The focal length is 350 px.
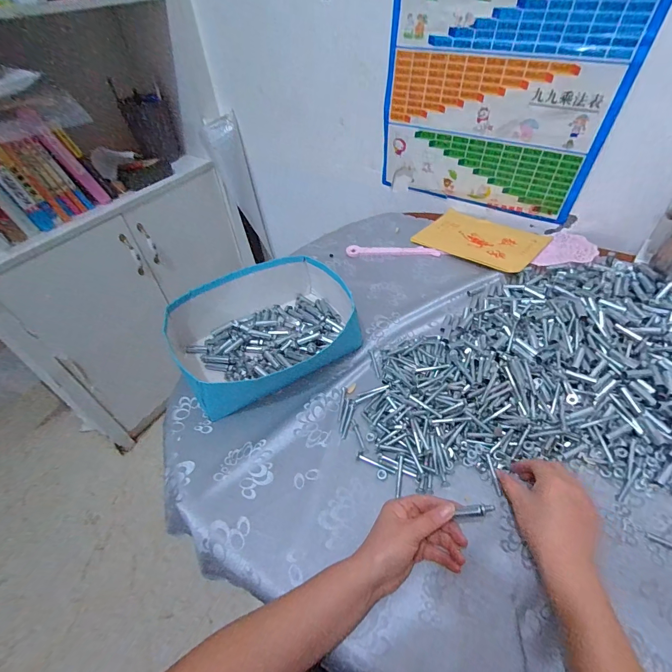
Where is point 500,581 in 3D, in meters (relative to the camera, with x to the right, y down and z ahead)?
(0.179, 0.269, 0.386)

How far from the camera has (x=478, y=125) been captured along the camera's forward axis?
0.78 m

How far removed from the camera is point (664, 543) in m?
0.40

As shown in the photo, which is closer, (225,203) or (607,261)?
(607,261)

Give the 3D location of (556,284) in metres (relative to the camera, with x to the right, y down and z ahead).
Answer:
(0.419, -0.098, 0.671)

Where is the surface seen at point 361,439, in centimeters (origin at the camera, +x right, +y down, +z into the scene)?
(3.7, 14.9, 50.8)

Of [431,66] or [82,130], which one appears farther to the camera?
[82,130]

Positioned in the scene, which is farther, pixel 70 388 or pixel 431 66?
pixel 70 388

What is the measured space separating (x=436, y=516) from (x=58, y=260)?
43.43 inches

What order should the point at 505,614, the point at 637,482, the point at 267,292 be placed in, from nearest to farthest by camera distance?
the point at 505,614
the point at 637,482
the point at 267,292

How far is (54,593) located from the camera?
105.9 cm

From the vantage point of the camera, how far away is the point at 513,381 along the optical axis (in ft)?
1.67

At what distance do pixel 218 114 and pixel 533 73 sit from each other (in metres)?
0.93

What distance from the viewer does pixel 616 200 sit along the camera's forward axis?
2.432 ft

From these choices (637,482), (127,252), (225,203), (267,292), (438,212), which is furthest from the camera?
(225,203)

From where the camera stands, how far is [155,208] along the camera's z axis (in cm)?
111.4

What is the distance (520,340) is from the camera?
564mm

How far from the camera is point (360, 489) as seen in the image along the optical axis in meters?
0.46

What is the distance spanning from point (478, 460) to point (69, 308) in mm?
1221

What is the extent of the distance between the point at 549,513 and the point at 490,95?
2.561 feet

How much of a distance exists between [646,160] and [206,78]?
1181 millimetres

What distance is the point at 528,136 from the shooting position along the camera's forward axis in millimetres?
739

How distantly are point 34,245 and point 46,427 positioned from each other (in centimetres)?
88.1
